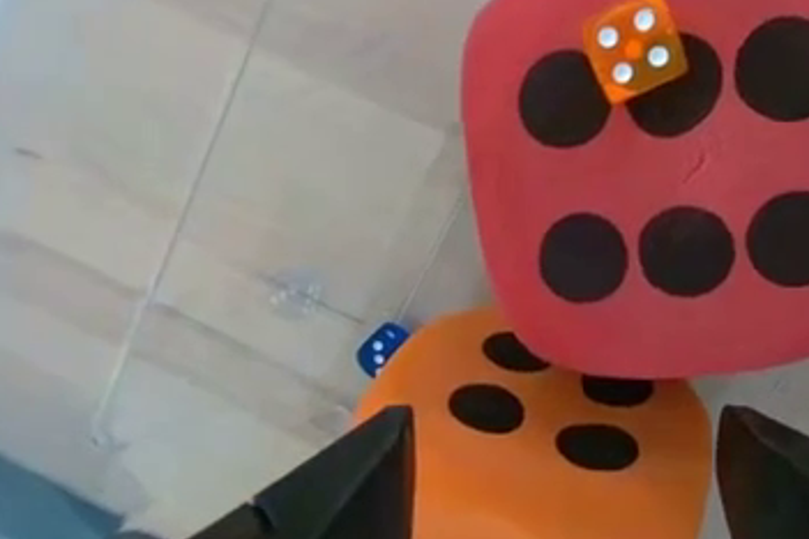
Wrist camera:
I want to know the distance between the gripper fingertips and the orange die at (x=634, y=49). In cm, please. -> The gap from the gripper tips to the orange die at (x=634, y=49) is around 6.4 cm.
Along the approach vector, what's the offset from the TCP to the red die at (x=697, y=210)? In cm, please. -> Ignoring sideways offset, the red die at (x=697, y=210) is ahead of the fingertips along the gripper's axis by 3.6 cm.
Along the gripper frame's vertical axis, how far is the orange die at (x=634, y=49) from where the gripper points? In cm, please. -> The up/down move of the end effector in its own frame that lines it up with the orange die at (x=634, y=49) is 5.3 cm up.
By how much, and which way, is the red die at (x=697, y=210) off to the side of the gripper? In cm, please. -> Measured left/right from the fingertips, the red die at (x=697, y=210) sits 2.3 cm to the right.
